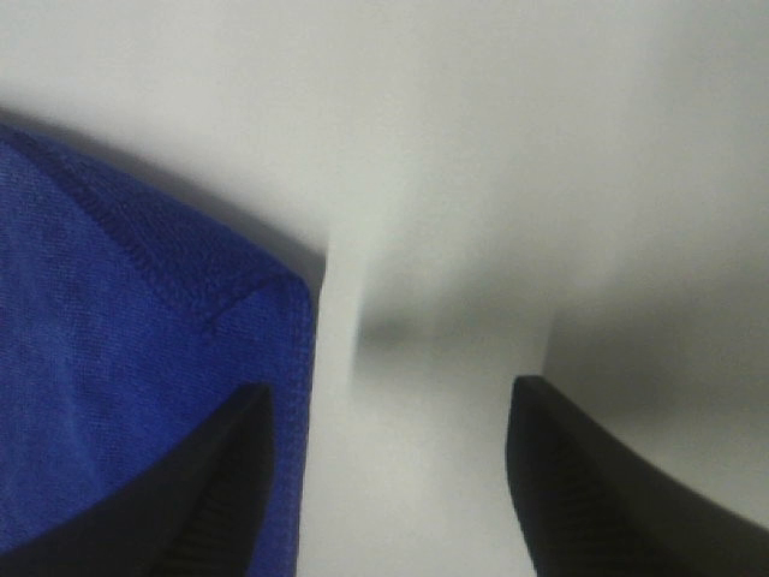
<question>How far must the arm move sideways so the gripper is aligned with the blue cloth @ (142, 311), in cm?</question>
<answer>left by 6.8</answer>
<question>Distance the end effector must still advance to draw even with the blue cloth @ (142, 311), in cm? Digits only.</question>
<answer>5.7</answer>
